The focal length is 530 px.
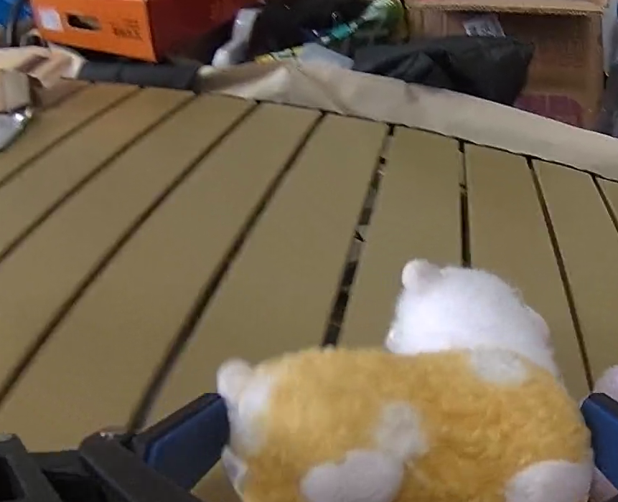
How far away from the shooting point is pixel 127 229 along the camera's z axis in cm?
28.4

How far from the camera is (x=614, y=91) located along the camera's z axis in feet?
1.69

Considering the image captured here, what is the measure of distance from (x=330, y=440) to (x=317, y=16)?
526 mm

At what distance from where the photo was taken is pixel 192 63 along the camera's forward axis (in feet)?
1.71

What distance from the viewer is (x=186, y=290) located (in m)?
0.25

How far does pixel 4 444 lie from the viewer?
82mm

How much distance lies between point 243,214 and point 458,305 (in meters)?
0.17

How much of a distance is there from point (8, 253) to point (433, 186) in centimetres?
27.4

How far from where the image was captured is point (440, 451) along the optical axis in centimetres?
10.2

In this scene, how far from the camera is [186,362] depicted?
0.21m

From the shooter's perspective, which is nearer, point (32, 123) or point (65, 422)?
point (65, 422)

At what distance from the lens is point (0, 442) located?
8.2 cm

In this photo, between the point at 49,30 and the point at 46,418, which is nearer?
the point at 46,418

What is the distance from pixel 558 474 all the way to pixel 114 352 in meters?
0.17

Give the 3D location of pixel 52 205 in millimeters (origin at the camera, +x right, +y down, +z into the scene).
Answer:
(-158, -28, 299)

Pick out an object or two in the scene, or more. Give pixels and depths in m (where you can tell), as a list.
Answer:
- orange-and-white plush toy (405, 437)
- white plush (469, 314): 0.152 m
- table (118, 259): 0.260 m

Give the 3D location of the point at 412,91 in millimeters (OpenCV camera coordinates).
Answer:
(90, -146, 463)

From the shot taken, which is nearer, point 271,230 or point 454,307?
point 454,307
